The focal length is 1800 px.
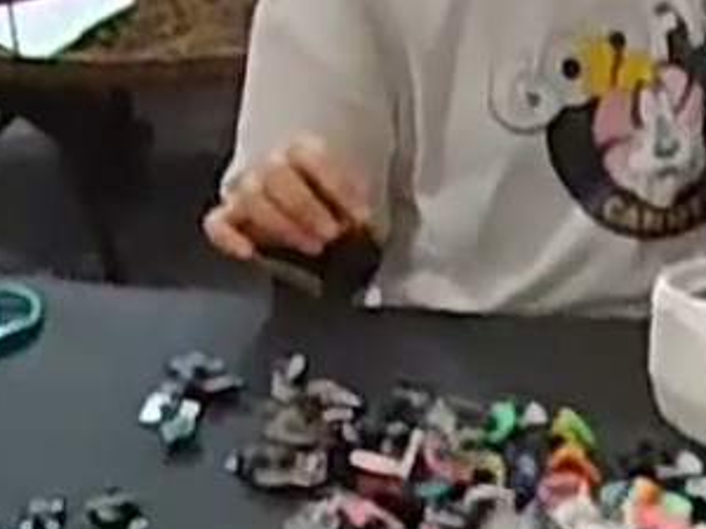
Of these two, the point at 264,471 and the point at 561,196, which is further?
the point at 561,196

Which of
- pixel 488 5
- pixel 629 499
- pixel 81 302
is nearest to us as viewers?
pixel 629 499

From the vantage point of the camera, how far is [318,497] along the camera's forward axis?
2.722 feet

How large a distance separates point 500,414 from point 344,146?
381 millimetres

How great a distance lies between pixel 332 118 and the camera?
124.7 cm

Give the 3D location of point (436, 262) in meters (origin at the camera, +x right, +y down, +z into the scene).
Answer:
(0.059, -0.002, 1.276)

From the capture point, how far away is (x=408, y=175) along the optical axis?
4.151 ft

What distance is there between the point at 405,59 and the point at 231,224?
0.806ft

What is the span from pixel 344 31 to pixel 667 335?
0.394 meters

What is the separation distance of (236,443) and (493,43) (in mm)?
416

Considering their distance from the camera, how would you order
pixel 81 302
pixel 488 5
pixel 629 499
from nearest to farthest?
1. pixel 629 499
2. pixel 81 302
3. pixel 488 5

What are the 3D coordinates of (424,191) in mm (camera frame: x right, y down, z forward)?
(50, -51, 1263)

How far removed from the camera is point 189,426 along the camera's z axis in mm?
906

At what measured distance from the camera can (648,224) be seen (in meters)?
1.185

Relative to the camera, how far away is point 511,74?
120.2cm

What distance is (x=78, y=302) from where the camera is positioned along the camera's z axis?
107.4 centimetres

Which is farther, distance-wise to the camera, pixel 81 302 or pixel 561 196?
pixel 561 196

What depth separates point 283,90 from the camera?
123.7 cm

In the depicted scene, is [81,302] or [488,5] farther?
[488,5]

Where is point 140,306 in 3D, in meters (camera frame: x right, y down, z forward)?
(-0.127, 0.025, 1.074)

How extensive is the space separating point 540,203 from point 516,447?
0.366m

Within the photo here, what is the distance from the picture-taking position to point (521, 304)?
4.030 ft

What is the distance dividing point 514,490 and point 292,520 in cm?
10.2
